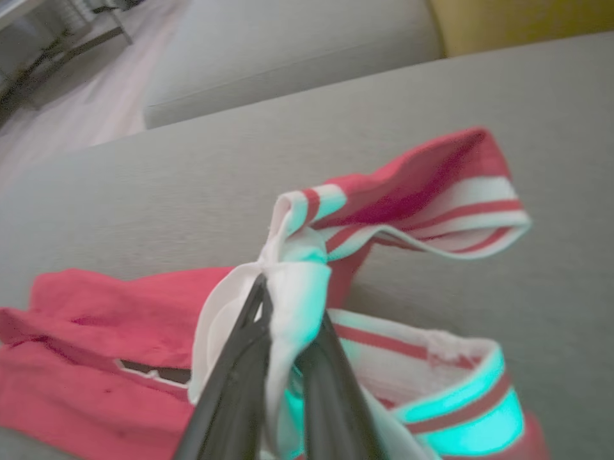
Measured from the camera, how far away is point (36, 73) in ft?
7.659

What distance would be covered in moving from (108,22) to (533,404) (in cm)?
352.7

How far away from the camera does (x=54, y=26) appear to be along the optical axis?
2.345 meters

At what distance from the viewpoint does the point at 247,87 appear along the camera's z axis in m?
0.558

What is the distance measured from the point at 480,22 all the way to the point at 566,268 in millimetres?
407

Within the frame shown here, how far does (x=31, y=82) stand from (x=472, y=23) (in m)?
3.061

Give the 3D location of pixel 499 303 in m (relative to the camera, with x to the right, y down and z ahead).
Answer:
(0.114, 0.044, 0.192)

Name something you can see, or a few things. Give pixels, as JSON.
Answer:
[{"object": "white cloth", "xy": [291, 287]}]

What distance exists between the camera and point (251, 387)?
6.4 cm

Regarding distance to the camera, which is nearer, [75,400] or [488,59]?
[75,400]

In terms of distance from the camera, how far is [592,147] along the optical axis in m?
0.241

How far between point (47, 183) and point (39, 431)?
0.389 m

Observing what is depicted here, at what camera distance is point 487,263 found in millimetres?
207

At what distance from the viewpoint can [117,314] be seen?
23.7 cm

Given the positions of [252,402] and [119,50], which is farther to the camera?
[119,50]

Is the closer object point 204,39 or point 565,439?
point 565,439

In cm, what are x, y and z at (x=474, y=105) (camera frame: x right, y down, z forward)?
(14.6, -10.9, 29.5)

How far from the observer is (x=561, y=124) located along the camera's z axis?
0.260m
